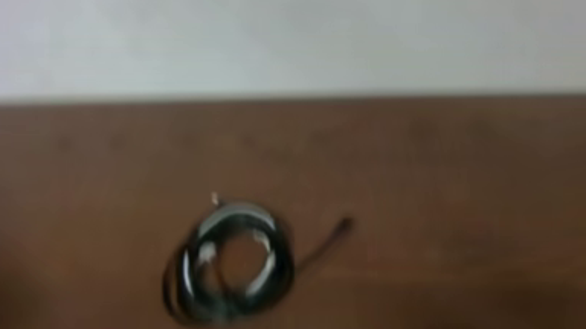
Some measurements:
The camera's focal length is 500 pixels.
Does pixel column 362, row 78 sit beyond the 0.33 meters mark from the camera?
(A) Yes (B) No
A
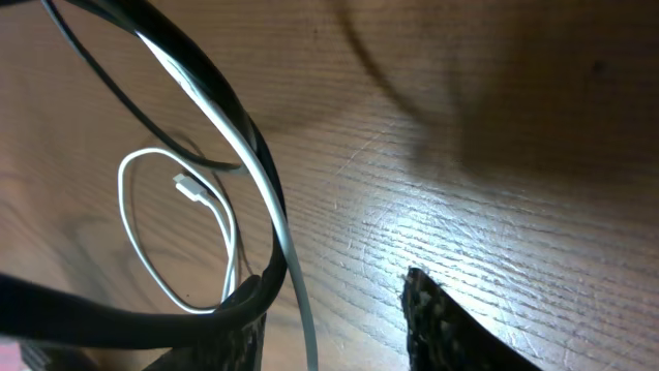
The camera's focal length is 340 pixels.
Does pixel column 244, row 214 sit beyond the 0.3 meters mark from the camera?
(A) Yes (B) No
B
